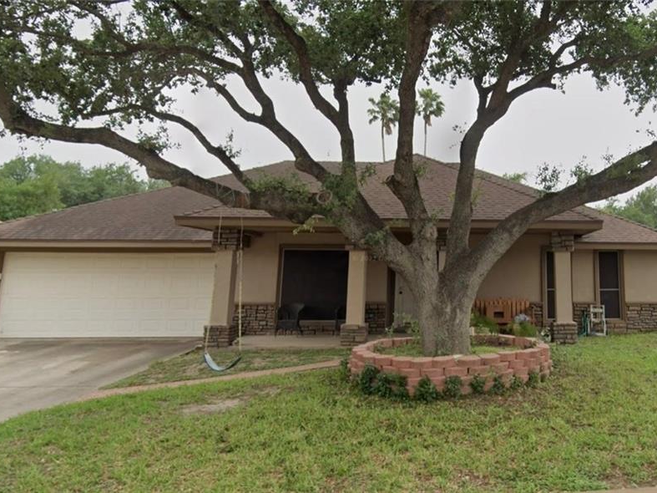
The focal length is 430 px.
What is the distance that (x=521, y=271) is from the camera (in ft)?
33.8

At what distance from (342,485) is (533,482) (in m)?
1.35

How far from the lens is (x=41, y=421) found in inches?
187

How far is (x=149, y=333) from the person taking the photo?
11.3 m

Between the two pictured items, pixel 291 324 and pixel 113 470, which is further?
pixel 291 324

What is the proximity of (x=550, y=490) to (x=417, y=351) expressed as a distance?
2.75 m

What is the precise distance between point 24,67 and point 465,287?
6215 millimetres

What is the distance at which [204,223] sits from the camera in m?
9.20

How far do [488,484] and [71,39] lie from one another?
6940 mm

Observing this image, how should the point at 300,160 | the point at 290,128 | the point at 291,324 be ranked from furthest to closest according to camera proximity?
the point at 291,324 → the point at 290,128 → the point at 300,160

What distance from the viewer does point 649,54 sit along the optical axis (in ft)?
20.1

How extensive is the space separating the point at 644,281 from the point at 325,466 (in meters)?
10.6

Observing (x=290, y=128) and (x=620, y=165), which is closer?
(x=620, y=165)

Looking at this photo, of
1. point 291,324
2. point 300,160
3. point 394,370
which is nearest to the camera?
point 394,370

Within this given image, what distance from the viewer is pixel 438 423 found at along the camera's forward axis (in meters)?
3.98

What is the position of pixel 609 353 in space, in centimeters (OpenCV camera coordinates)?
(472, 180, 707)

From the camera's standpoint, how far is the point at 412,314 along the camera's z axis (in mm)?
10549

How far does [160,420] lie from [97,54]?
4.83 m

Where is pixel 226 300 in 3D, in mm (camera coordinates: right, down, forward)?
(-2207, 1170, 9342)

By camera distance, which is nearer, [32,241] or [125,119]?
[125,119]

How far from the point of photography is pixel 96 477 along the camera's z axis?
132 inches

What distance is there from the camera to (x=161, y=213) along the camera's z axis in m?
12.9

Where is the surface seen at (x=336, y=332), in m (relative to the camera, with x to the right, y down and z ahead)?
(0.21, 2.10, 10.50)
